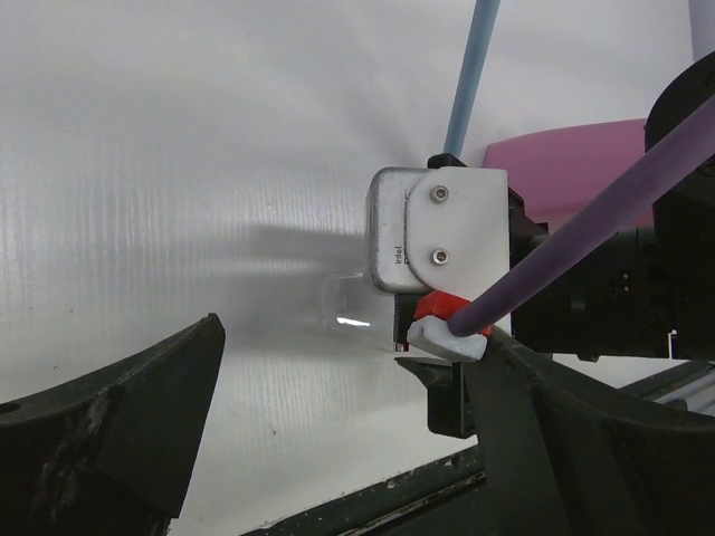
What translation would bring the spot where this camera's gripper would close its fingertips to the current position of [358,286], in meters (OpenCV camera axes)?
(0.005, -0.010, 0.159)

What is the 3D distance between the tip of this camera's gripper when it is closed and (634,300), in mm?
114

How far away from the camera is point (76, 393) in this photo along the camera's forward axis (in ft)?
0.271

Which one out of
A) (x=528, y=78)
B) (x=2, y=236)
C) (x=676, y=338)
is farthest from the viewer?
(x=528, y=78)

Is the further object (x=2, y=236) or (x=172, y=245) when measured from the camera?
(x=172, y=245)

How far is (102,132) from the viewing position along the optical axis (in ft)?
0.723

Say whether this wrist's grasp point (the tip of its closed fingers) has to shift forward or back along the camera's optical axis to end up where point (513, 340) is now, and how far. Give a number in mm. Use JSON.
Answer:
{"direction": "back", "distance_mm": 32}

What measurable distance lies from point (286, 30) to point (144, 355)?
253 mm

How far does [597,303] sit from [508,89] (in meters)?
0.315

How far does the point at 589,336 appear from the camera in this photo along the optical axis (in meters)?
0.181

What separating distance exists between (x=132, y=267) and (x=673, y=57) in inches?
32.64

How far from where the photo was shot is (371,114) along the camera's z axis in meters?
0.322

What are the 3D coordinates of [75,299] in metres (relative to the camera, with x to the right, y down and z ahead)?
(-0.138, 0.013, 0.210)

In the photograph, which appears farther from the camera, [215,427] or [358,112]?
[358,112]

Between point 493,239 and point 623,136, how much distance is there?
0.256 metres

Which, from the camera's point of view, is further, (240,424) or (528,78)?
(528,78)

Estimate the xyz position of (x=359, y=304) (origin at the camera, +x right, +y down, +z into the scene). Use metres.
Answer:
(-0.001, 0.022, 0.308)

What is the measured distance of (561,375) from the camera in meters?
0.092

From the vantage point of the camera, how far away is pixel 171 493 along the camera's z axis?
10.9cm

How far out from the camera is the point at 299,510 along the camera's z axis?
0.274 meters

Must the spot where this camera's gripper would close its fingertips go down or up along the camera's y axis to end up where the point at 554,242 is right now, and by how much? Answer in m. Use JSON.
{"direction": "up", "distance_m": 0.025}

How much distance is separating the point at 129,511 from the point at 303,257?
8.05 inches

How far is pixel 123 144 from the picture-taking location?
0.741 feet

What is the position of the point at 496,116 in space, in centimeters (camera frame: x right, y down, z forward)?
(12.8, -14.7, 40.9)

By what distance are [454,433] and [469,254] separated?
87mm

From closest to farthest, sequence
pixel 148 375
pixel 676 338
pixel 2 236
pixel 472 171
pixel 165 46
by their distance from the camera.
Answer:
pixel 148 375 < pixel 472 171 < pixel 676 338 < pixel 2 236 < pixel 165 46

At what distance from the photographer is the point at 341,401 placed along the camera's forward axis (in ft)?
0.969
